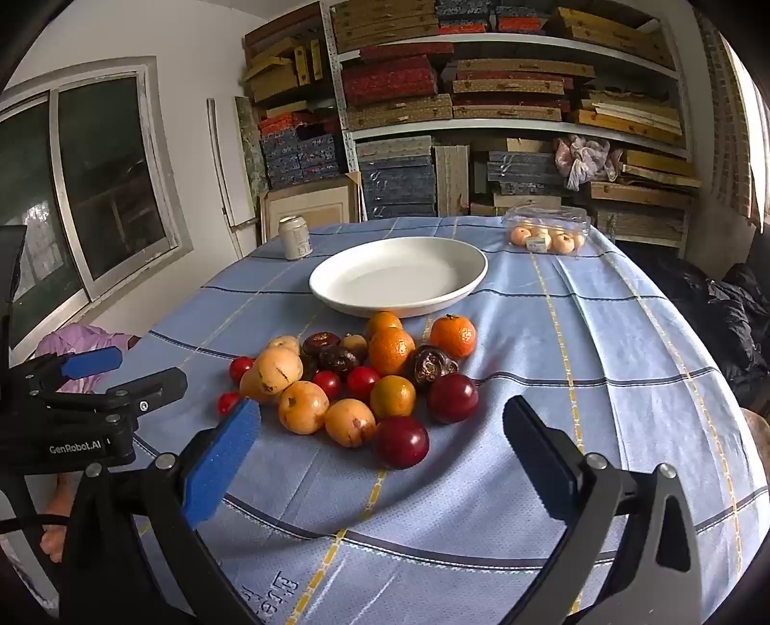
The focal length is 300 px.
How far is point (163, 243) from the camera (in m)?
1.182
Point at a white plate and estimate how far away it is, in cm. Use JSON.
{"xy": [407, 276], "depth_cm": 45.3}
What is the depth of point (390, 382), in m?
0.229
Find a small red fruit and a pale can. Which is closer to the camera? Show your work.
Small red fruit: at (453, 398), depth ≈ 21.0 cm
Pale can: at (292, 229), depth ≈ 58.2 cm
Compare the depths: 21.0 < 58.2
Closer to the camera: small red fruit
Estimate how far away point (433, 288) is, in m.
0.408
